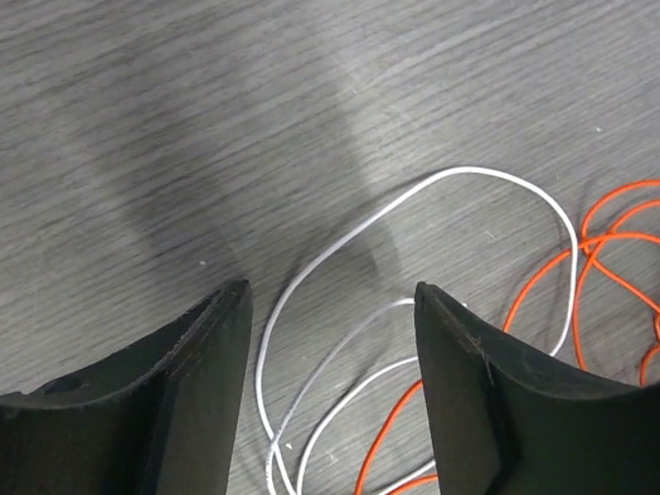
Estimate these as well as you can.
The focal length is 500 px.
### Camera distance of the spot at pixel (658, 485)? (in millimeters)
42 mm

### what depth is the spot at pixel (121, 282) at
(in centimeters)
14.2 cm

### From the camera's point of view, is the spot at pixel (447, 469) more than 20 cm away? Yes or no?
no

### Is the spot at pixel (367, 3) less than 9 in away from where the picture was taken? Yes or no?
yes

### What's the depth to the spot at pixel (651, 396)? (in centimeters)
4.1 cm

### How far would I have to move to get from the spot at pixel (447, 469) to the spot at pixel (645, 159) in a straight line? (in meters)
0.150 m

